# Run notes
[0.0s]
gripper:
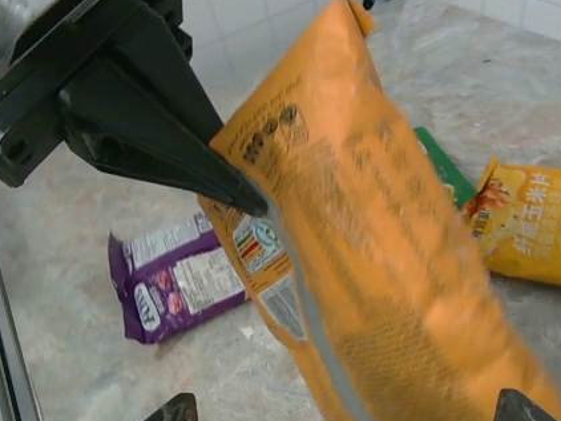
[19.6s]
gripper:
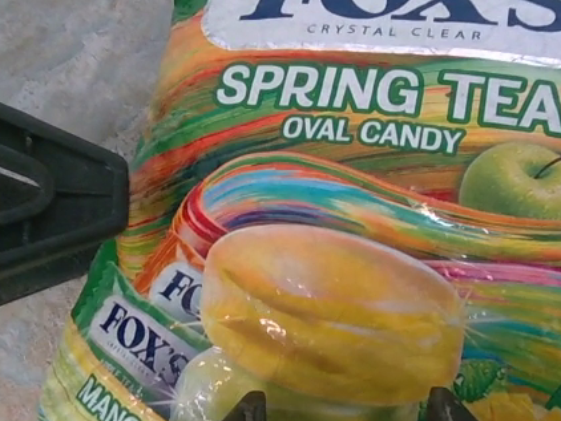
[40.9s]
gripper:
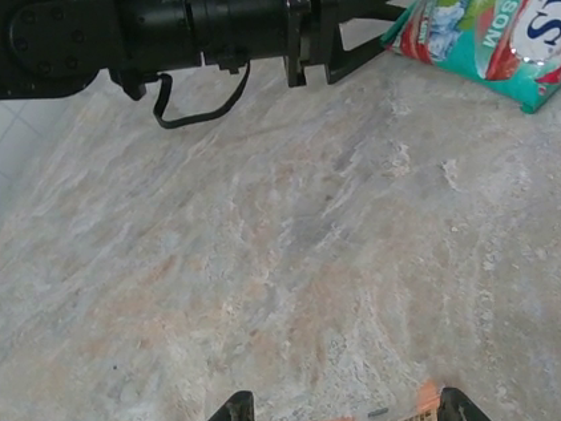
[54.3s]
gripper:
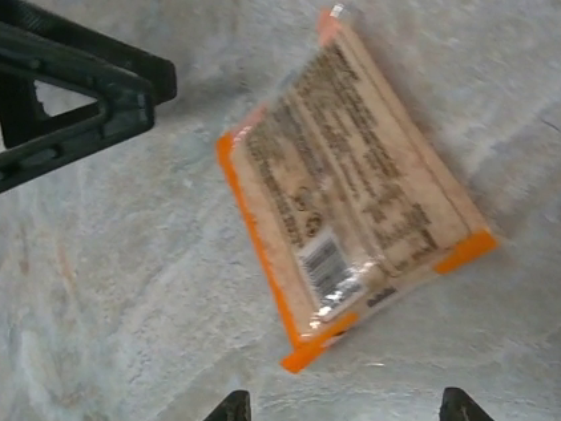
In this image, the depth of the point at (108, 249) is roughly 26.6 cm.
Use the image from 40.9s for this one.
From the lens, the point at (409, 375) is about 22.2 cm away.
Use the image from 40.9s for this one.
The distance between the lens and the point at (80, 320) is 41.0 cm.
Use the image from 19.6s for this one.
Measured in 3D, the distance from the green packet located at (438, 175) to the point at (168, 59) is 7.2 cm.
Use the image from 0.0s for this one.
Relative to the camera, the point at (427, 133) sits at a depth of 53.3 cm.
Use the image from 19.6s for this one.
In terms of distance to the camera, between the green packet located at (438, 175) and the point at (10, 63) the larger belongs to the point at (10, 63).
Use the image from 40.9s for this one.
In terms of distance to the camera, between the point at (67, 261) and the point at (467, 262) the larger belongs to the point at (67, 261).
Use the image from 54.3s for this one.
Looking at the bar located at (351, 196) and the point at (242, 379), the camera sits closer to the bar located at (351, 196).
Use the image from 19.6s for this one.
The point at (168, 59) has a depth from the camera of 13.0 cm.
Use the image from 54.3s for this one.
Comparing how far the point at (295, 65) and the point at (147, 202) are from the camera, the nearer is the point at (295, 65).
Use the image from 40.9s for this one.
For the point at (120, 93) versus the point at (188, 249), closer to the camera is the point at (188, 249).
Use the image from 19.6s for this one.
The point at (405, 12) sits 11.4 cm from the camera.
